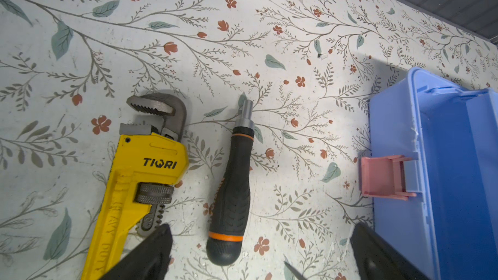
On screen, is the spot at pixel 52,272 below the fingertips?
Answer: yes
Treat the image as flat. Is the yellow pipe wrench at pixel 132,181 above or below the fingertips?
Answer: above
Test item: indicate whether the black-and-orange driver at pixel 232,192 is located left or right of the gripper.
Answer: left
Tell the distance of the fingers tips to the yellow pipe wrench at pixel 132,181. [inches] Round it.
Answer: 5in
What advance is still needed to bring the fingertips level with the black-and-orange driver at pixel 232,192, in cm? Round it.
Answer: 7cm
